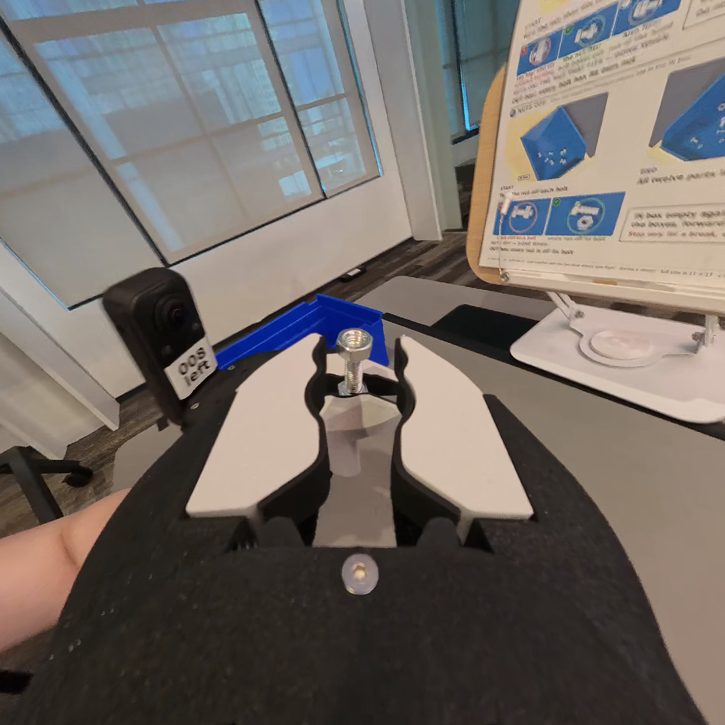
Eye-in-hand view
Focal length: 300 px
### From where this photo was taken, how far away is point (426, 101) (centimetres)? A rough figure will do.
It's roughly 288 centimetres from the lens.

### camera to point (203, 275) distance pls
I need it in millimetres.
It's roughly 2529 millimetres from the lens.

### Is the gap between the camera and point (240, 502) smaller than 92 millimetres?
yes

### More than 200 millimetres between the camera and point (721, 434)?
yes

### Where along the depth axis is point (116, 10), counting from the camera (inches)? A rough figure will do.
Approximately 74 inches.

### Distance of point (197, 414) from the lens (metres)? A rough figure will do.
Estimated at 0.19 metres.

